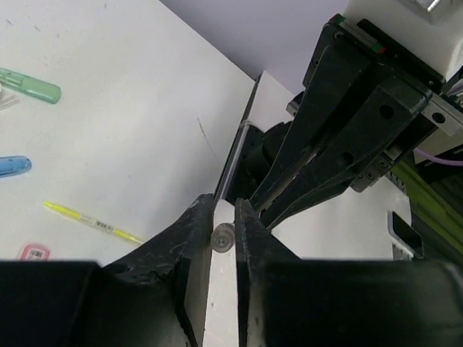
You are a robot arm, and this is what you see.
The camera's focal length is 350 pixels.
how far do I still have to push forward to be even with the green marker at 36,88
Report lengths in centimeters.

It's 30.2 centimeters.

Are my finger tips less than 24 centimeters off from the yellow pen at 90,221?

No.

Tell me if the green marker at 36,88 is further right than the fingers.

No.

